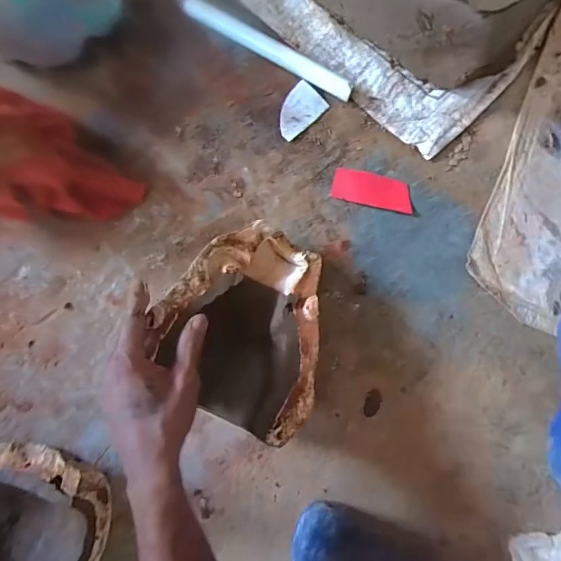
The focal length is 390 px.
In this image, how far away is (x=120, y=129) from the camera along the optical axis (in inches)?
20.37

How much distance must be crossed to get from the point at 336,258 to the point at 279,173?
5.50 inches

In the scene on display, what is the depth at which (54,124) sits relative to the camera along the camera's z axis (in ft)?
1.559

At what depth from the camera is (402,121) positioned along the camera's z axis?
0.539 meters

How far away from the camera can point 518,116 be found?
54.3cm

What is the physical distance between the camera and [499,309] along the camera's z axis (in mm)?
502

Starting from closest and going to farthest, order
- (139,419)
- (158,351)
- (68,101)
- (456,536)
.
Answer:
(139,419) < (158,351) < (456,536) < (68,101)

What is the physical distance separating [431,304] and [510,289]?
10.6 centimetres

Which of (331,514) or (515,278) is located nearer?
(331,514)

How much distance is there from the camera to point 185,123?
53.0 cm

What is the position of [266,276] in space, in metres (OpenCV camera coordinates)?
(-0.017, -0.005, 0.480)

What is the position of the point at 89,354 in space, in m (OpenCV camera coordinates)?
(-0.239, 0.093, 0.485)

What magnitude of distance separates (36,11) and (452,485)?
744 millimetres

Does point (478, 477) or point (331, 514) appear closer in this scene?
point (331, 514)

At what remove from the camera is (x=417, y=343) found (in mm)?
497

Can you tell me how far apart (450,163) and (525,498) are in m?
0.437

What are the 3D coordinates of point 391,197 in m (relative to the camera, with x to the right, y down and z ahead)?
(0.151, -0.112, 0.524)

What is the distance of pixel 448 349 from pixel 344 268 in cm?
16.8

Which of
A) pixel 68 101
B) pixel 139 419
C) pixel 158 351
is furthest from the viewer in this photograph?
pixel 68 101

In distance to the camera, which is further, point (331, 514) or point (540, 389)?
point (540, 389)

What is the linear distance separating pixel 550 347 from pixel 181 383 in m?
0.455

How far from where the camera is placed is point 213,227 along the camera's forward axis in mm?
517

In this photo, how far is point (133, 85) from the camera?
53.4cm
